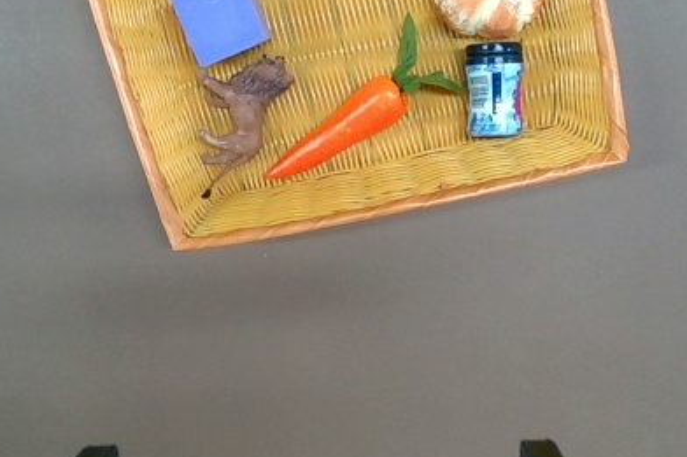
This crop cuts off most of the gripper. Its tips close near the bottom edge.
- the block horizontal side vs hand: left
- the block offset from the gripper tips along pointing direction (inches): 16
- Vertical gripper aim correction toward the block (wrist cam): up
